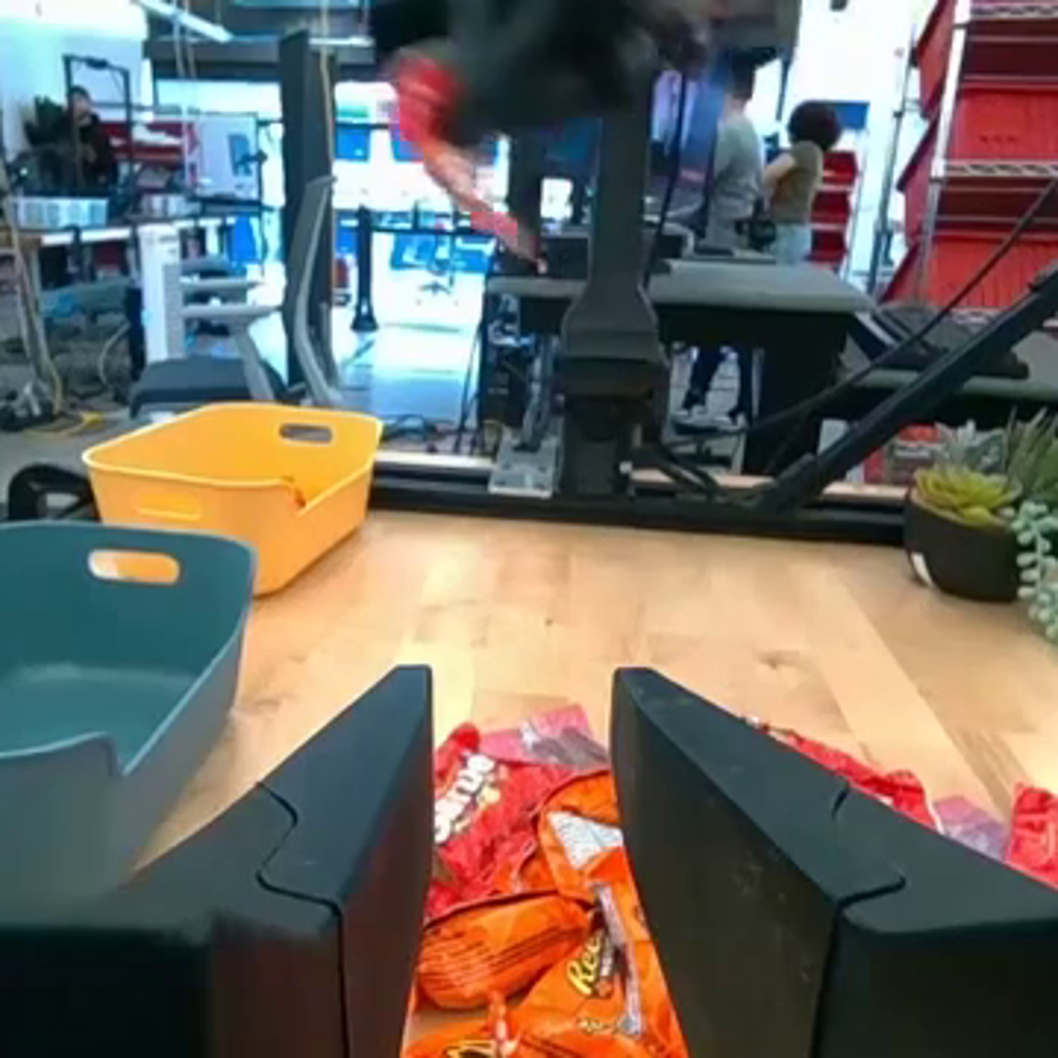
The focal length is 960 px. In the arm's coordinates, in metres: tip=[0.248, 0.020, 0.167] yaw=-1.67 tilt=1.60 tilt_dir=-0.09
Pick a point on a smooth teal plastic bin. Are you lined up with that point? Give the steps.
Smooth teal plastic bin: at (57, 689)
Spot straight below the gripper: below the picture
Error right in the picture ≈ -0.206 m
Error up in the picture ≈ 0.324 m
Picture right, in the arm's axes = (cos(yaw), sin(yaw)) = (cos(-1.67), sin(-1.67)) = (-0.099, -0.995)
Picture up, in the arm's axes = (-sin(yaw), cos(yaw)) = (0.995, -0.099)
Move = error right · picture right + error up · picture up = -0.206 · (-0.099, -0.995) + 0.324 · (0.995, -0.099) = (0.343, 0.173) m
Target = tip + move = (0.248, 0.020) + (0.343, 0.173) = (0.591, 0.193) m
Length of the move = √(0.343² + 0.173²) = 0.384 m
Lined up (within 0.02 m)? 0.384 ≥ 0.02, so no
